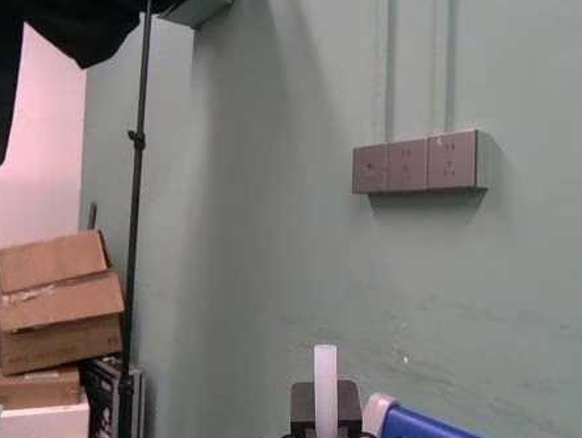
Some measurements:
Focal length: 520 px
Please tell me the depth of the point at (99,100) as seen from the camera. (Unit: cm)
234.6 cm
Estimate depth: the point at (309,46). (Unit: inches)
44.3 in
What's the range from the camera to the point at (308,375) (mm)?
1092 mm
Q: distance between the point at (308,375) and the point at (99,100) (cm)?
177.7 cm
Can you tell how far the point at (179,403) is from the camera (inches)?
61.9 in
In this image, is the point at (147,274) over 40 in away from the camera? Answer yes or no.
yes
